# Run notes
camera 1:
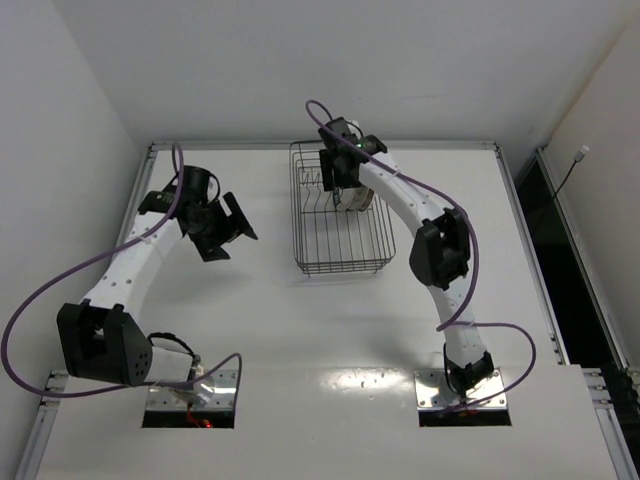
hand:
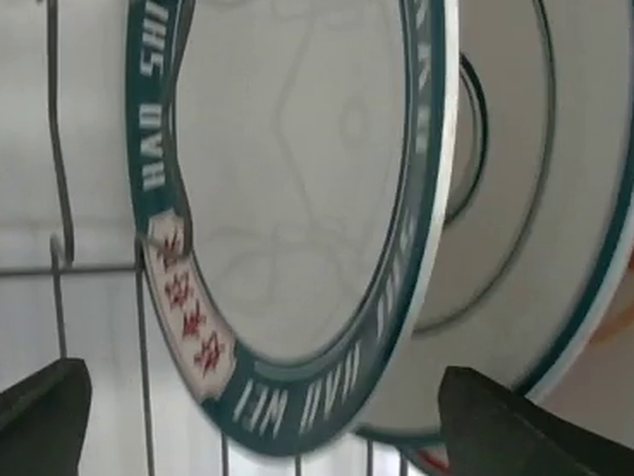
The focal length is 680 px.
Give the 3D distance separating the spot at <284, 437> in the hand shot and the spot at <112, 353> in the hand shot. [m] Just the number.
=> 0.130
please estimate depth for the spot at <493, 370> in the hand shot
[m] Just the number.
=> 0.140
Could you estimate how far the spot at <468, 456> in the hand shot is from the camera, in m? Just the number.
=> 0.131
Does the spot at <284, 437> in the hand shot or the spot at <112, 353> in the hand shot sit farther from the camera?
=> spot at <112, 353> in the hand shot
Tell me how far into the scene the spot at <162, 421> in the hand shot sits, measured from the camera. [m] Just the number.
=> 0.283
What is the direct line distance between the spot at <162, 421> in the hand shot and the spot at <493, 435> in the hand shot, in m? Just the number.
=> 0.197
